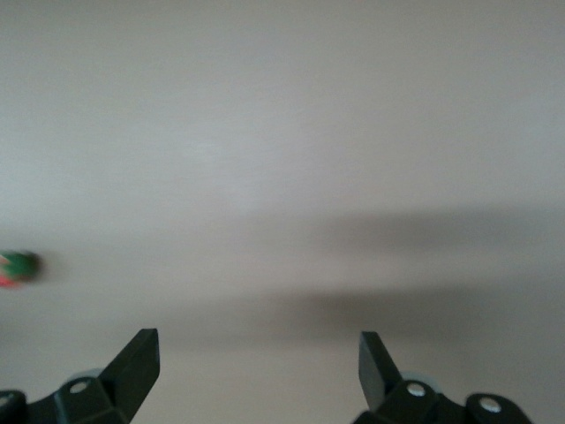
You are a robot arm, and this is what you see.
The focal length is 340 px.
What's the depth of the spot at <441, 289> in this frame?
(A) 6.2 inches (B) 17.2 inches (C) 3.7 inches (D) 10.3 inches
D
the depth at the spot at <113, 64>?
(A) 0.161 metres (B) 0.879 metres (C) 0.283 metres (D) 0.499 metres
C
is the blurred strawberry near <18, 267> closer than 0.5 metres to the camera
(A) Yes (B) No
A
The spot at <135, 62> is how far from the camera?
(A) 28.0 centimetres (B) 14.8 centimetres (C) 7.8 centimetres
A
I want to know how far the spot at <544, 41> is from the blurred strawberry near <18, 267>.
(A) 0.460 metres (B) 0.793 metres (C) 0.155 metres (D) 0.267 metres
A
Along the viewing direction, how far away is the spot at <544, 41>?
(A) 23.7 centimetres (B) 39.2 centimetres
A
